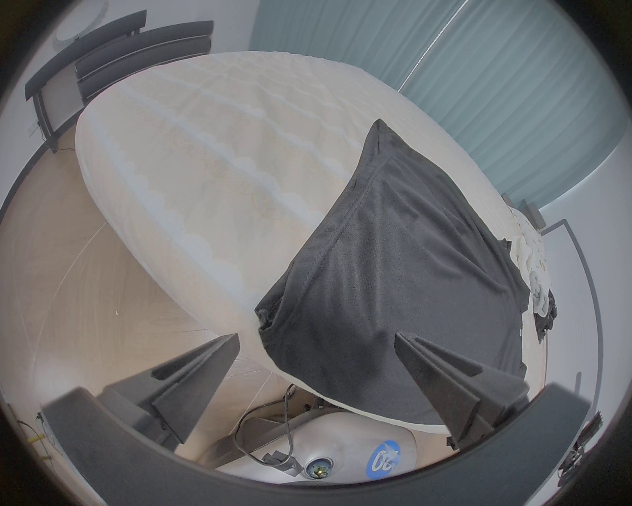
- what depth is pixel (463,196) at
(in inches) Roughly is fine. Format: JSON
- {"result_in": 11}
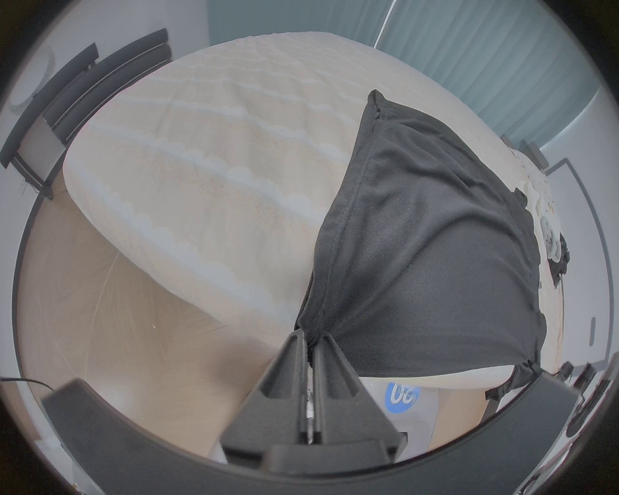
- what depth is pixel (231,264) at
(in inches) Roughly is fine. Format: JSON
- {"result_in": 4}
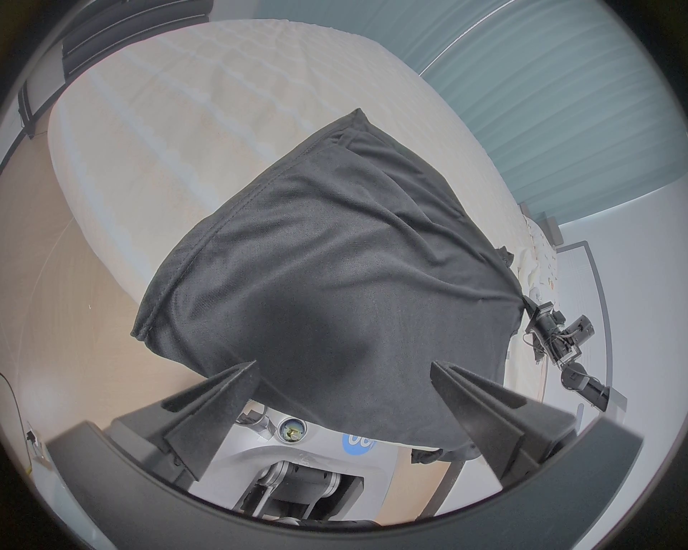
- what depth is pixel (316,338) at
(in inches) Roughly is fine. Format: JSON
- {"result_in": 6}
